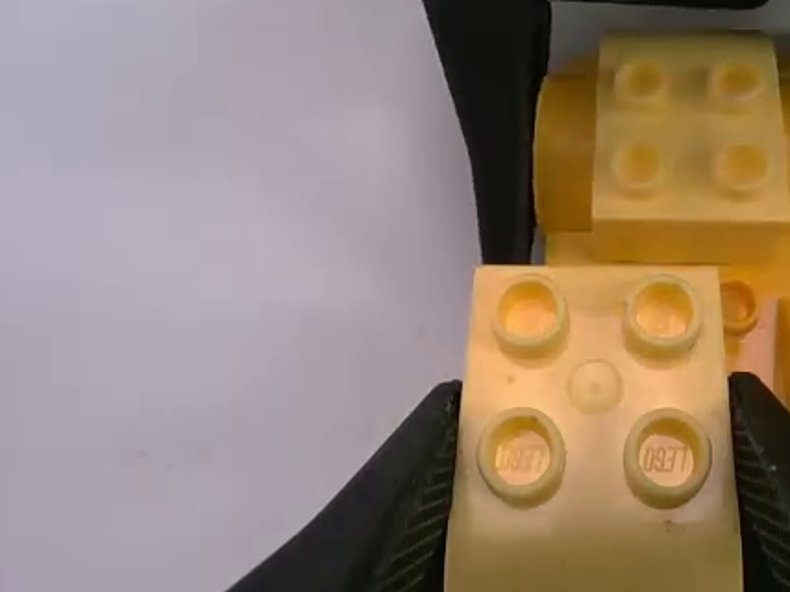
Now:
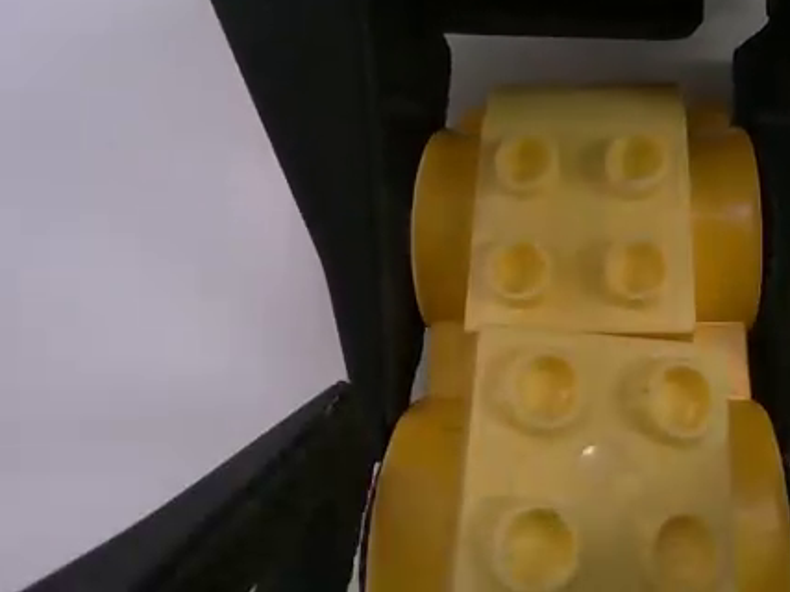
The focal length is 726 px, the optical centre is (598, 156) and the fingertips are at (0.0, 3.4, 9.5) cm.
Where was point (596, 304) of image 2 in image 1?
[705, 197]
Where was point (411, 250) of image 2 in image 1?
[533, 168]
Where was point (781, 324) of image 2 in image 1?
out of view
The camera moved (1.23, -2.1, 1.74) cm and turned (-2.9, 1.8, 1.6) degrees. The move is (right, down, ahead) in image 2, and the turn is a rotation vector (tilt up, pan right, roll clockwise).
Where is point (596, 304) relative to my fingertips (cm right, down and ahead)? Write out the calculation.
Same point in image 1: (705, 197)
Lens distortion: small
With the camera's turn undone = (705, 197) rotated by (2.9, -1.8, -1.6) degrees = (682, 157)
Shift in y = 157 - 304 = -147 px
Pixels from centre = 157 - 156 = 1 px
Depth = (focal length * move down - pixels from centre * move ahead) / shift = (726 * (-2.1) - 1 * 1.74) / (-147) = (-1524.6 - 1.74) / (-147) = -1526.34 / (-147) = 10.4 cm
Right of the camera = (x - centre x) * depth / focal length = (596 - 598) * 10.4 / 726 = 0.0 cm
Down from the camera = (y - centre y) * depth / focal length = (304 - 156) * 10.4 / 726 = 2.1 cm
From the fingertips = (right, down, depth) - fingertips = (0.0, 2.1, 10.4) - (0.0, 3.4, 9.5) = (0.0, -1.3, 0.9) cm
Between the fingers? maybe
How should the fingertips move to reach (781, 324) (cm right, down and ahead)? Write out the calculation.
Same point in image 1: out of view, so can't triangulate
Estimated depth ≈ 11.0 cm
Right of the camera = (x - centre x) * depth / focal length = (781 - 598) * 11.0 / 726 = 2.8 cm
Down from the camera = (y - centre y) * depth / focal length = (324 - 156) * 11.0 / 726 = 2.5 cm
From the fingertips = (right, down, depth) - fingertips = (2.8, 2.5, 11.0) - (0.0, 3.4, 9.5) = (2.8, -0.9, 1.5) cm
Between the fingers? no
